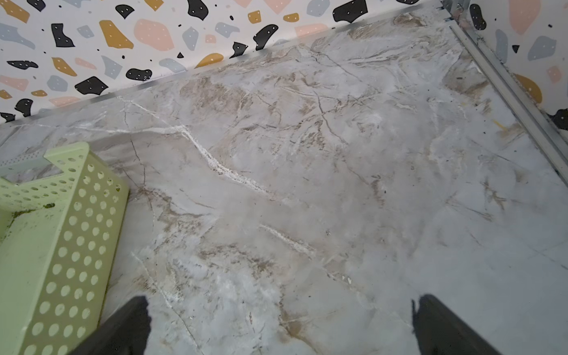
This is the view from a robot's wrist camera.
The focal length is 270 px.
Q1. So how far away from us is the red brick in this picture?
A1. I don't see the red brick anywhere in the frame.

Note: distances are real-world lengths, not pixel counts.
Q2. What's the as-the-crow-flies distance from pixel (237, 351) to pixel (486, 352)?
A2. 238 millimeters

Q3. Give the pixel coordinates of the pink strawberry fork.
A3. The camera can't see the pink strawberry fork from here.

